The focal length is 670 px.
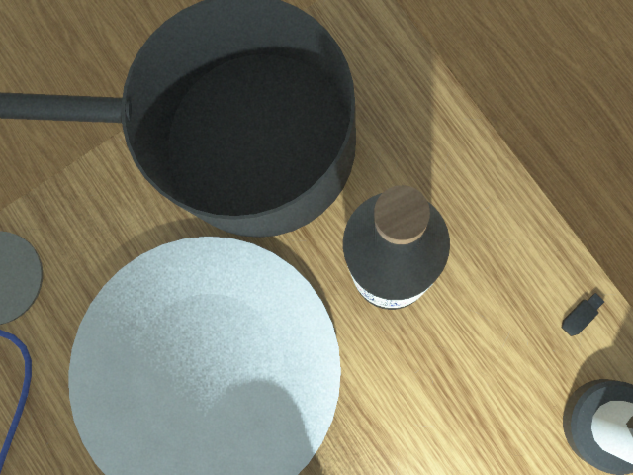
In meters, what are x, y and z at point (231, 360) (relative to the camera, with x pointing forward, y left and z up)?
(0.648, 0.081, -0.119)

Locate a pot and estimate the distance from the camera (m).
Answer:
(222,114), 0.688 m

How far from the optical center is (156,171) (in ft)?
2.034

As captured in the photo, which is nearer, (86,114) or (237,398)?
(86,114)

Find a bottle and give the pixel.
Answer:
[396,249]

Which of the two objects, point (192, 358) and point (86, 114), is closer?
point (86, 114)

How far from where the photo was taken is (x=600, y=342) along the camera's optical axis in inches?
24.50

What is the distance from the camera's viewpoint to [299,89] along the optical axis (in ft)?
2.246

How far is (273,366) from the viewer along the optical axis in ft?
2.112

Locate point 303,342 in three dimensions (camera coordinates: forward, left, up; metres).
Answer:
(0.638, 0.013, -0.101)

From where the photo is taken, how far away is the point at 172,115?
0.688m

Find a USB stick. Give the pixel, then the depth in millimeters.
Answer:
[582,315], 620 millimeters

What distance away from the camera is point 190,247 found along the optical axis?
65.7 cm

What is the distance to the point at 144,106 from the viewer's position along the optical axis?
62.2 centimetres

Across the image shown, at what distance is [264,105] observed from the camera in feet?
2.248

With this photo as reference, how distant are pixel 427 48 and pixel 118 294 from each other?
1.301ft

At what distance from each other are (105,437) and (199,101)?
0.341 metres

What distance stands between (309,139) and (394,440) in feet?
1.006

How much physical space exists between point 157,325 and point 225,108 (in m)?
0.228
